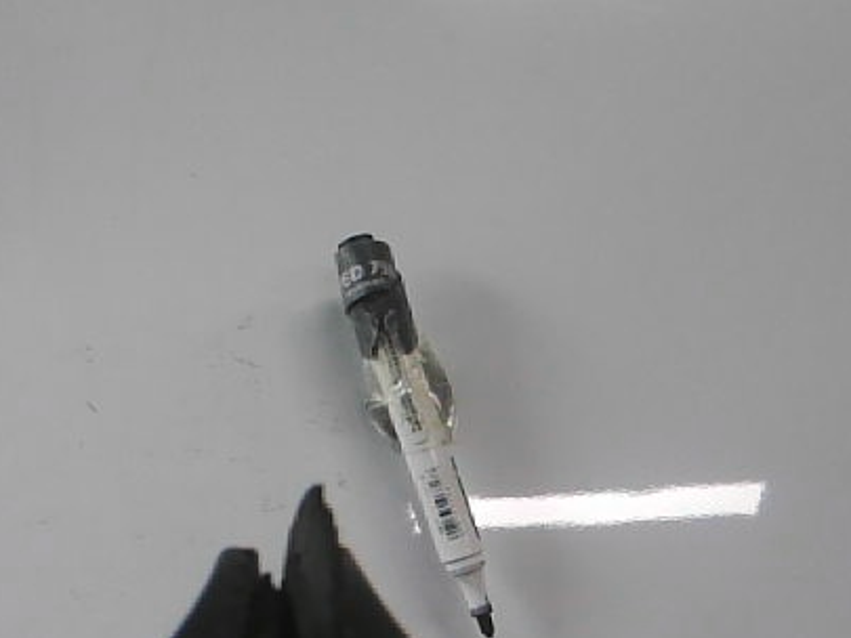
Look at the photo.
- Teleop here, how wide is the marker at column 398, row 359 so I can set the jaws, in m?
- 0.018 m
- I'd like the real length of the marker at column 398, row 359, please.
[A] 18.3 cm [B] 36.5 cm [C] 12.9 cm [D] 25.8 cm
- [C]
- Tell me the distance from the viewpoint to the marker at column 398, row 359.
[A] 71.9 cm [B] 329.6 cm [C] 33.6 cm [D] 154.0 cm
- [C]
